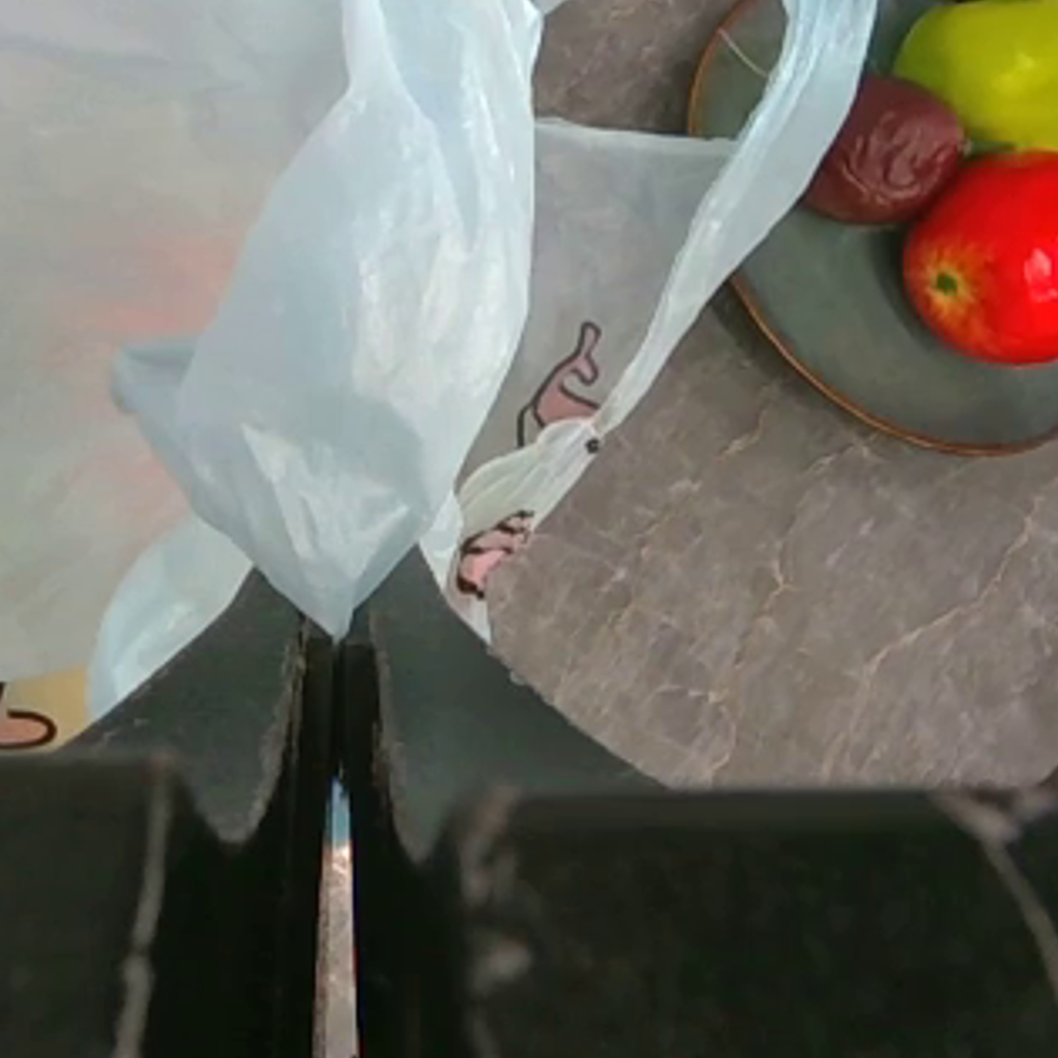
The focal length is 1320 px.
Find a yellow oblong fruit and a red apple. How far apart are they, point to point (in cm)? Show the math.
Yellow oblong fruit: pixel (1005, 55), depth ≈ 50.4 cm
Red apple: pixel (1029, 256), depth ≈ 46.4 cm
Offset in the image plane ≈ 8.2 cm
Depth offset = 50.4 − 46.4 = 4.0 cm
Total distance = √(offset in the image plane² + depth offset²) = √(8.2² + 4.0²) = 9.1 cm
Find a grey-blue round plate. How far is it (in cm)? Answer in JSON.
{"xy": [821, 287], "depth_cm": 50.5}
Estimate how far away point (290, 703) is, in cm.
9.0
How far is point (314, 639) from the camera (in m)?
0.104
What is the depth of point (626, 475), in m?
0.467
